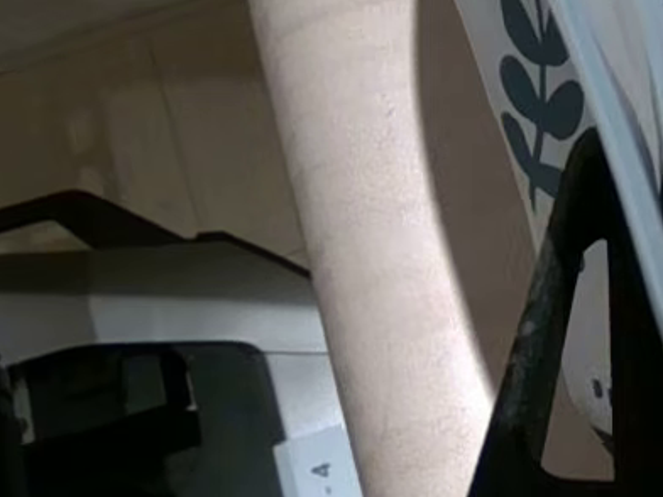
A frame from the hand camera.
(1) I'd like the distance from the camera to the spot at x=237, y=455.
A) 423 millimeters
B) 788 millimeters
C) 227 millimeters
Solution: B) 788 millimeters
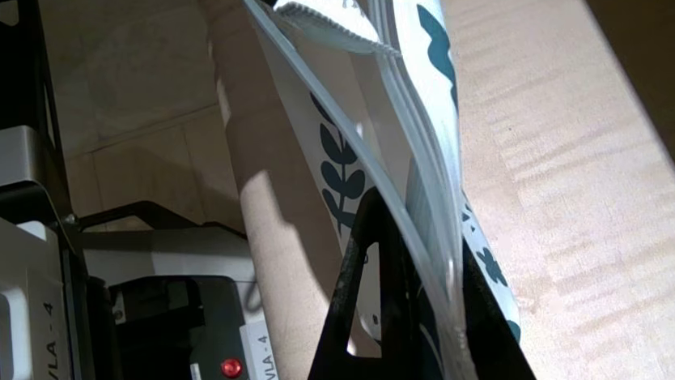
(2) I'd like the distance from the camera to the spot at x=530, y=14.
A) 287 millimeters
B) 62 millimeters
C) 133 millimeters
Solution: A) 287 millimeters
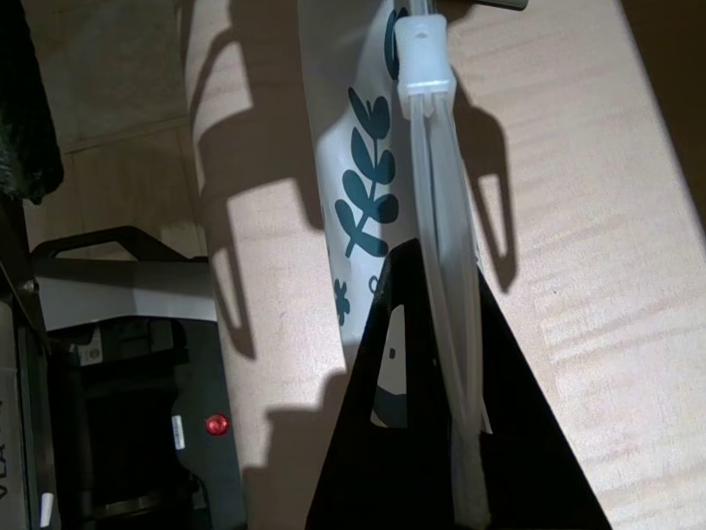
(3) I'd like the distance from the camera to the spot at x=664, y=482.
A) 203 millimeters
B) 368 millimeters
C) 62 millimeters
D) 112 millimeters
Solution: A) 203 millimeters
